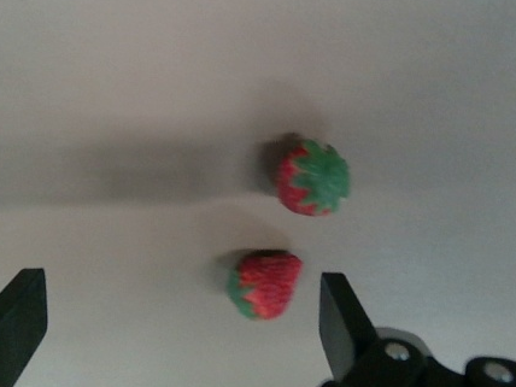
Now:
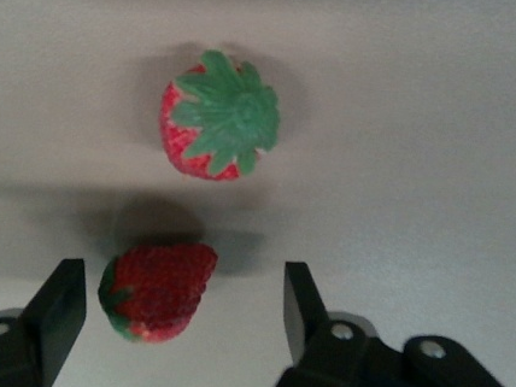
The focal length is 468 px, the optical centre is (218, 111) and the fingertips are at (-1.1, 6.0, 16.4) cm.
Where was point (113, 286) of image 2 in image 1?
[242, 283]
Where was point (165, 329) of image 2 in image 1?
[274, 311]
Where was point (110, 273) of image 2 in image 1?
[236, 276]
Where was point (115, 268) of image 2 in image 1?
[240, 272]
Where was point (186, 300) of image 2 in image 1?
[291, 293]
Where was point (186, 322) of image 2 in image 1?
[286, 306]
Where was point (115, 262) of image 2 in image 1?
[239, 268]
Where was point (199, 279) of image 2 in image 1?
[297, 279]
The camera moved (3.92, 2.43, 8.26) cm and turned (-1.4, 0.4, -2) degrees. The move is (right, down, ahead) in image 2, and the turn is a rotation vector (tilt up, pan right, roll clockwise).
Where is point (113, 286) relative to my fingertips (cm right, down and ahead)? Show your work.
Match in image 1: (242, 283)
Lens distortion: small
Corrected for the turn = (242, 283) rotated by (1.4, -0.4, 2) degrees = (233, 271)
Shift in x = 233 - 113 = 120 px
Pixels from centre = 233 - 218 = 15 px
Depth = (focal length × move right - pixels from centre × move ahead) / shift = (468 × 3.92 - 15 × 8.26) / 120 = (1834.56 - 123.9) / 120 = 1710.66 / 120 = 14.3 cm
Right of the camera = (x - centre x) × depth / focal length = (113 - 218) × 14.3 / 468 = -3.2 cm
Down from the camera = (y - centre y) × depth / focal length = (286 - 111) × 14.3 / 468 = 5.3 cm
Offset = (right, down, depth) - fingertips = (-3.2, 5.3, 14.3) - (-1.1, 6.0, 16.4) = (-2.1, -0.7, -2.1) cm
If I closed now, would that point be between the fingertips? maybe
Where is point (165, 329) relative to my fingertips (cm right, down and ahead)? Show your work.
Match in image 1: (274, 311)
Lens distortion: small
Corrected for the turn = (274, 311) rotated by (1.4, -0.4, 2) degrees = (263, 299)
Shift in x = 263 - 165 = 98 px
Pixels from centre = 263 - 218 = 45 px
Depth = (focal length × move right - pixels from centre × move ahead) / shift = (468 × 3.92 - 45 × 8.26) / 98 = (1834.56 - 371.7) / 98 = 1462.86 / 98 = 14.9 cm
Right of the camera = (x - centre x) × depth / focal length = (165 - 218) × 14.9 / 468 = -1.7 cm
Down from the camera = (y - centre y) × depth / focal length = (329 - 111) × 14.9 / 468 = 6.9 cm
Offset = (right, down, depth) - fingertips = (-1.7, 6.9, 14.9) - (-1.1, 6.0, 16.4) = (-0.6, 0.9, -1.5) cm
If I closed now, would that point be between the fingertips? yes
